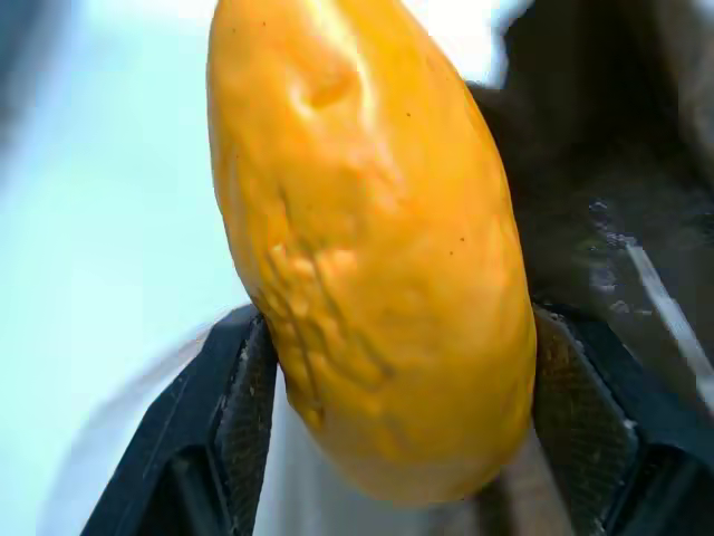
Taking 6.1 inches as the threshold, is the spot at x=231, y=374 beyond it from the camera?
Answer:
no
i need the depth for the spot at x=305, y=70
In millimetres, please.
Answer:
63 millimetres from the camera.
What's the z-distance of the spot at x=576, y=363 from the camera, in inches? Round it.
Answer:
The spot at x=576, y=363 sits about 3 inches away.
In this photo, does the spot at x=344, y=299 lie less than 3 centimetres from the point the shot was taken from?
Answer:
no
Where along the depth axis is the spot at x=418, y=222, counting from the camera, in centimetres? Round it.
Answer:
Looks like 6 centimetres.
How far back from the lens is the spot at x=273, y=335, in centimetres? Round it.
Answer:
Maybe 8 centimetres.
